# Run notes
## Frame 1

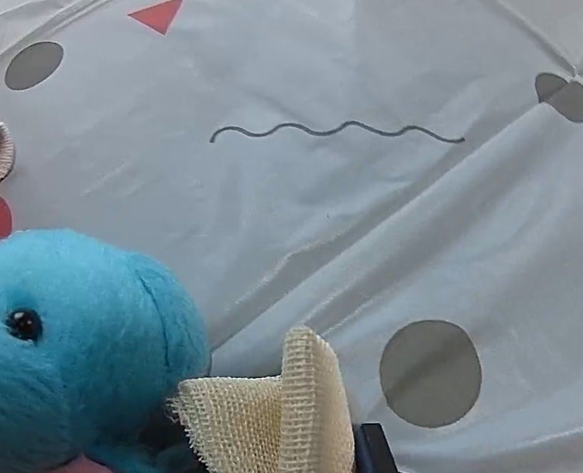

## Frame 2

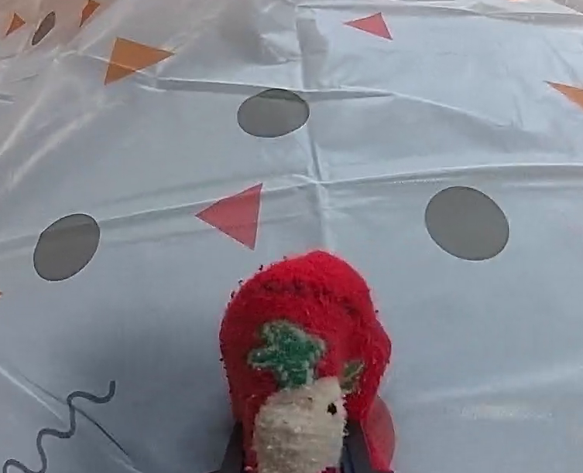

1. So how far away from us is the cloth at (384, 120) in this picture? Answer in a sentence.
From the lens, the cloth at (384, 120) is about 19.7 cm away.
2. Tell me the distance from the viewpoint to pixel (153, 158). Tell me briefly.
Measured from the camera, pixel (153, 158) is 19.7 cm away.
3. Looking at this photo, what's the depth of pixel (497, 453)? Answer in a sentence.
By my estimate, pixel (497, 453) is 11.6 cm from the camera.
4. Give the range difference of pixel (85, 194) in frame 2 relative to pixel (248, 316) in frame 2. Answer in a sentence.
Pixel (85, 194) in frame 2 is farther from the camera than pixel (248, 316) in frame 2 by 9.1 cm.
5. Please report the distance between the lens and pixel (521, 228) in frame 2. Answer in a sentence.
The camera is separated from pixel (521, 228) in frame 2 by 16.0 cm.
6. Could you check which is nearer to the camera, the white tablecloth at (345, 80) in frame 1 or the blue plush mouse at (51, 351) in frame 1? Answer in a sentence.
Of the white tablecloth at (345, 80) in frame 1 and the blue plush mouse at (51, 351) in frame 1, the camera is closer to the blue plush mouse.
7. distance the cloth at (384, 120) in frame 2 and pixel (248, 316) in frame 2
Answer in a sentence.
The cloth at (384, 120) in frame 2 and pixel (248, 316) in frame 2 sit about 12.7 cm from each other.
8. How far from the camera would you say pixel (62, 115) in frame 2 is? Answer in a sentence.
From where the picture was taken, pixel (62, 115) in frame 2 is about 20.8 cm away.
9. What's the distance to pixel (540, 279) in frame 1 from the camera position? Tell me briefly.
The depth of pixel (540, 279) in frame 1 is 14.1 cm.
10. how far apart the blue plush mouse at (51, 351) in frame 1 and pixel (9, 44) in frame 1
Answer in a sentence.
The Euclidean distance from the blue plush mouse at (51, 351) in frame 1 to pixel (9, 44) in frame 1 measures 20.2 cm.
